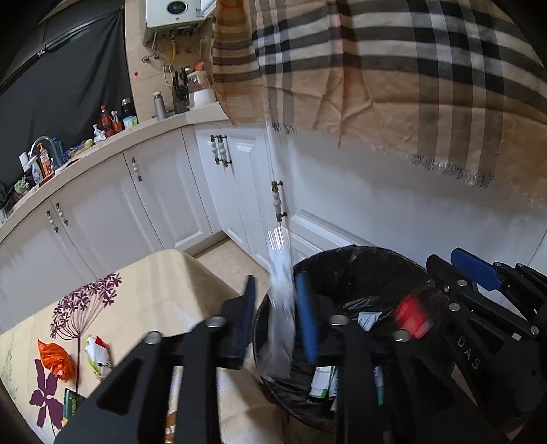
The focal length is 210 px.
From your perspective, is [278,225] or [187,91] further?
[187,91]

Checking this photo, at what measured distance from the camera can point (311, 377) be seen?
0.243 m

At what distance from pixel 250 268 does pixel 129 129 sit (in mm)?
1226

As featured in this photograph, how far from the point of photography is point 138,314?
0.566ft

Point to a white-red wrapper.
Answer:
[97, 354]

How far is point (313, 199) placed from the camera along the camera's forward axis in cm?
45.6

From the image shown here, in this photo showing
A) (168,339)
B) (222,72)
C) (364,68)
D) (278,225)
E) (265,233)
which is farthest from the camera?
(265,233)

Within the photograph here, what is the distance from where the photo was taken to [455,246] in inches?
9.00

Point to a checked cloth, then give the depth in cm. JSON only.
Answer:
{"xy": [393, 68], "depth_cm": 15.0}

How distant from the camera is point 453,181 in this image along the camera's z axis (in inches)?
7.84

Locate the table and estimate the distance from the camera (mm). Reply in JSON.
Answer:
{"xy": [153, 283], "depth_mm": 208}

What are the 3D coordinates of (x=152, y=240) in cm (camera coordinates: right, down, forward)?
(-63.8, 5.8, 94.6)

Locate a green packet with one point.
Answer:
(72,403)

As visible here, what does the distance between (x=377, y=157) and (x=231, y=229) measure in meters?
0.859

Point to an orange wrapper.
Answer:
(56, 358)

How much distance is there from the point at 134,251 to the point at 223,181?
0.606 m

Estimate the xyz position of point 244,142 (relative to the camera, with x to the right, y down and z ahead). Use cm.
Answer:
(-9.1, -25.0, 56.3)

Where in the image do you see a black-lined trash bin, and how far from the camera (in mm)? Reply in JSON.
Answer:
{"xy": [358, 266], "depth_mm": 321}

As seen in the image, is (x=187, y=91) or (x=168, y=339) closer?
(x=168, y=339)

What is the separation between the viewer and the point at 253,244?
2.892ft

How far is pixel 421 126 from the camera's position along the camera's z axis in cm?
16.7

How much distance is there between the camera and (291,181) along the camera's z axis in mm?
485

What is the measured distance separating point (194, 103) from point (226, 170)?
1.799ft
